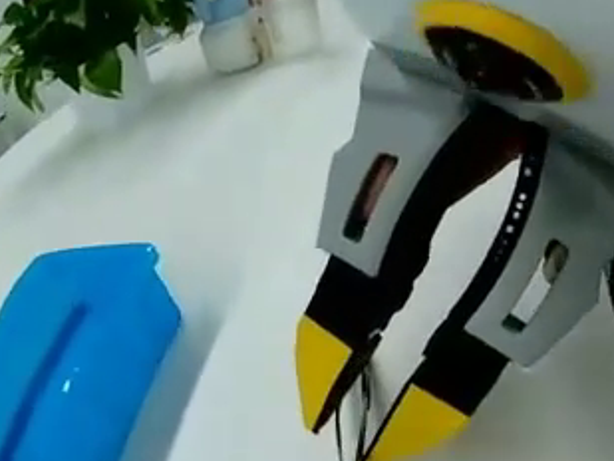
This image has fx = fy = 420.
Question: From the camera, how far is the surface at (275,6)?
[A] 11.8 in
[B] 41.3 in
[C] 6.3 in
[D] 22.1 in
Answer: [D]

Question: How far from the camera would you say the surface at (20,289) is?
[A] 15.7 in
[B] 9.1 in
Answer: [B]

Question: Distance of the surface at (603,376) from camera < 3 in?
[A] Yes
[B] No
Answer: [B]

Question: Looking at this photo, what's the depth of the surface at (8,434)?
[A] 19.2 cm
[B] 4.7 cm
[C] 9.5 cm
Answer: [A]

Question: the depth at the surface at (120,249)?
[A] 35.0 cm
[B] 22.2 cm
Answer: [B]

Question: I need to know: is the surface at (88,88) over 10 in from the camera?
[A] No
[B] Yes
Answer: [B]

